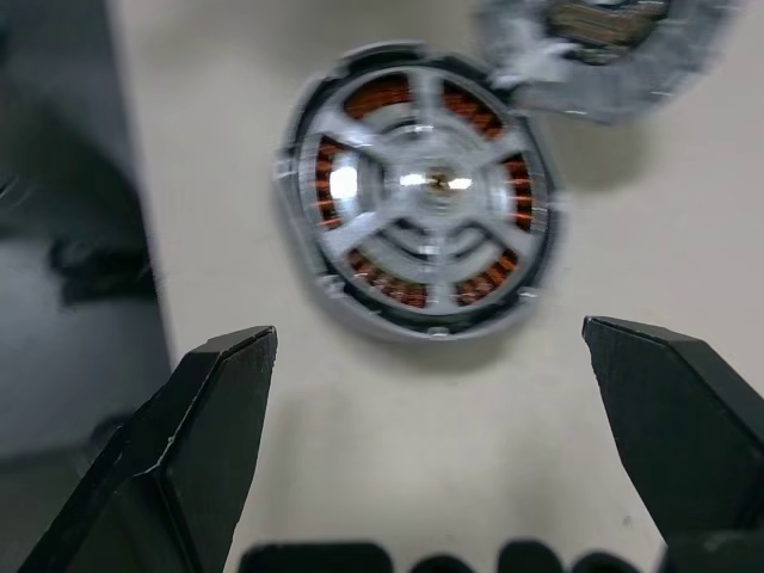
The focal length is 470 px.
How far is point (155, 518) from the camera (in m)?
0.060
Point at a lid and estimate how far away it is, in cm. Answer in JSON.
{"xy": [601, 60], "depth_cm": 15.3}
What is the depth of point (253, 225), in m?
0.160
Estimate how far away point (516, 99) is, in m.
0.159
